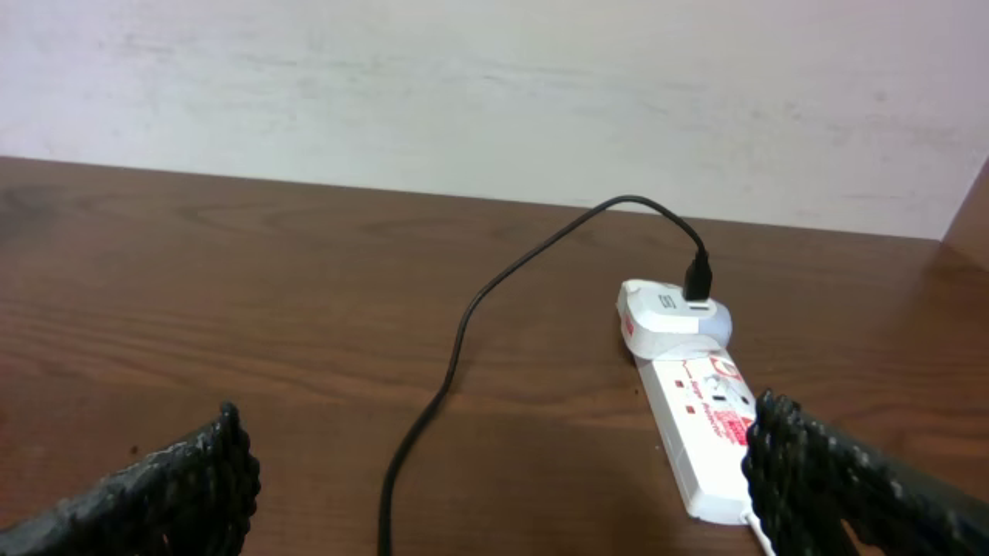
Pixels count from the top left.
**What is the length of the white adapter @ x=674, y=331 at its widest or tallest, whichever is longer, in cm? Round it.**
Roughly 15 cm at its longest.

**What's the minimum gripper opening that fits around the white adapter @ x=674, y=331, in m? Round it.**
Best guess: 0.06 m.

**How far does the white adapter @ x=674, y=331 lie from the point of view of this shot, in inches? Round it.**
That's 13 in.

